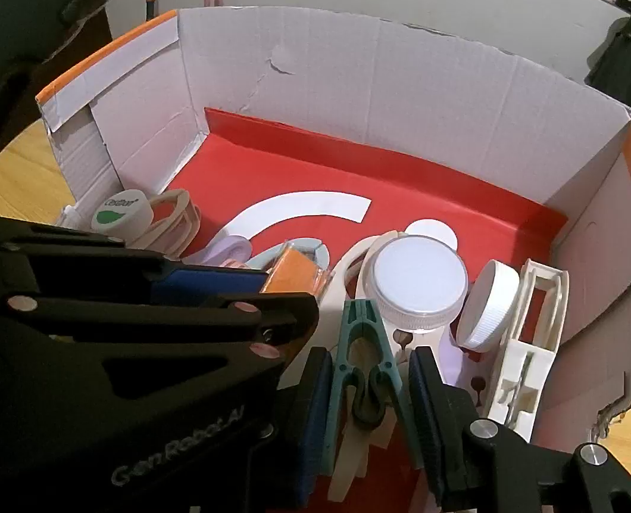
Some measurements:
For the spot at pixel (569,347) versus the dark green clothespin near (365,362), the deeper object is the spot at pixel (569,347).
The camera's distance to the spot at pixel (375,459) comes out to thirteen centimetres.
The distance of the dark green clothespin near (365,362) from the spot at pixel (380,510) is about seven centimetres.
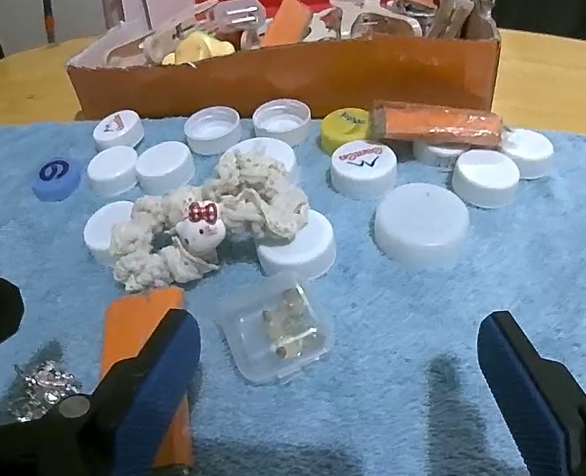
For the scrunchie near (211,217) versus the orange packet near (436,124), the deeper object is the orange packet.
The camera's distance to the spot at pixel (141,248) comes out to seventeen centimetres.
The distance of the scrunchie near (211,217) from the orange packet near (436,124) is about eleven centimetres.
